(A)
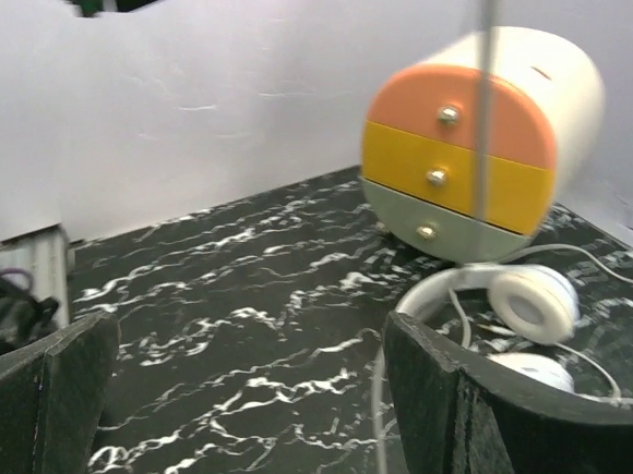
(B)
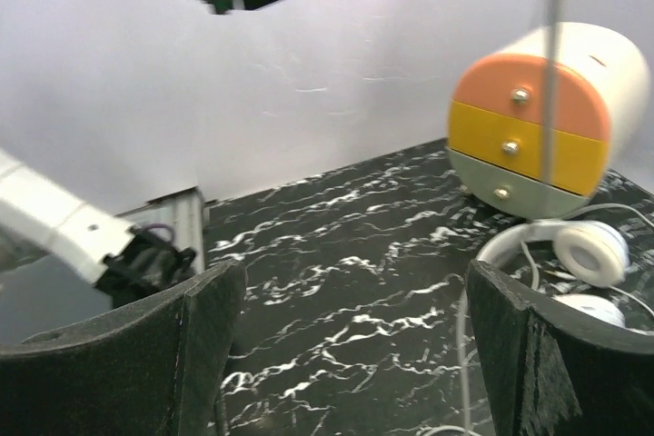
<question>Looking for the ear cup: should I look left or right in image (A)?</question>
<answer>right</answer>
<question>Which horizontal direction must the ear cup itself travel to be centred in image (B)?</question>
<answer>left</answer>
